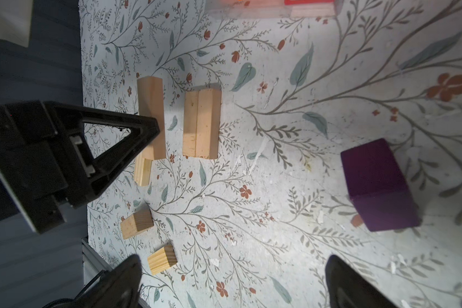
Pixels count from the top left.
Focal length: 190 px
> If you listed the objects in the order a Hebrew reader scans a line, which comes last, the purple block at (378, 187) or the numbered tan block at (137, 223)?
the numbered tan block
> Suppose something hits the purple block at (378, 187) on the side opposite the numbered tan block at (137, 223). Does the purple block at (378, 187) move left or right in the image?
left
